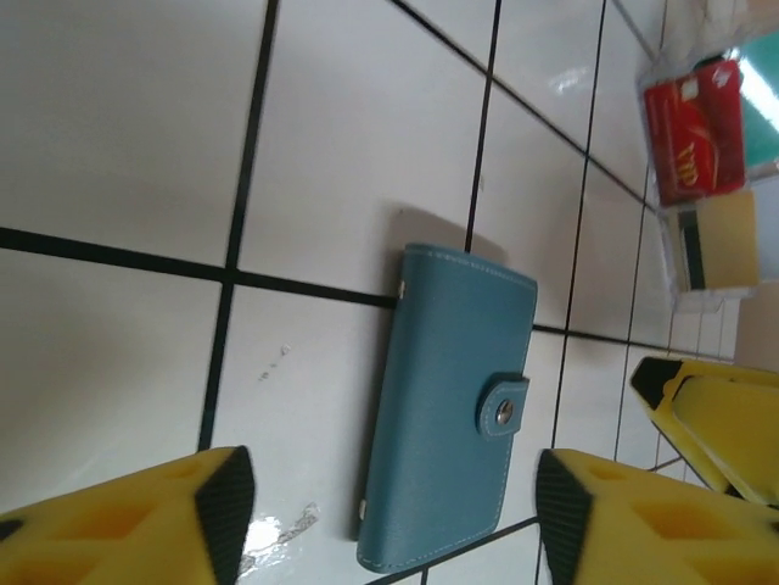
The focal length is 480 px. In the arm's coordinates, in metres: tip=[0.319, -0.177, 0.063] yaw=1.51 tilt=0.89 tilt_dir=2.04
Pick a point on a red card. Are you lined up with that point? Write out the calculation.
Red card: pixel (694, 110)
Spot straight below the gripper: (250, 413)
Gap right in the picture ≈ 0.306 m
Gap up in the picture ≈ 0.143 m
Picture right, in the arm's axes = (cos(yaw), sin(yaw)) = (cos(1.51), sin(1.51)) = (0.061, 0.998)
Picture up, in the arm's axes = (-sin(yaw), cos(yaw)) = (-0.998, 0.061)
Move = gap right × picture right + gap up × picture up = 0.306 × (0.061, 0.998) + 0.143 × (-0.998, 0.061) = (-0.124, 0.314) m
Goal = tip + move = (0.319, -0.177) + (-0.124, 0.314) = (0.195, 0.137) m
Length of the move = √((-0.124)² + 0.314²) = 0.338 m
Lined up (within 0.02 m)? 0.338 ≥ 0.02, so no
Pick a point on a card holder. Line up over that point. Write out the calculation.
Card holder: pixel (455, 384)
Spot straight below the gripper: (250, 413)
Gap right in the picture ≈ 0.066 m
Gap up in the picture ≈ -0.001 m
Picture right, in the arm's axes = (cos(yaw), sin(yaw)) = (cos(1.51), sin(1.51)) = (0.061, 0.998)
Picture up, in the arm's axes = (-sin(yaw), cos(yaw)) = (-0.998, 0.061)
Move = gap right × picture right + gap up × picture up = 0.066 × (0.061, 0.998) + (-0.001) × (-0.998, 0.061) = (0.005, 0.066) m
Goal = tip + move = (0.319, -0.177) + (0.005, 0.066) = (0.324, -0.111) m
Length of the move = √(0.005² + 0.066²) = 0.066 m
Lined up before moving (within 0.02 m)? 0.066 ≥ 0.02, so no
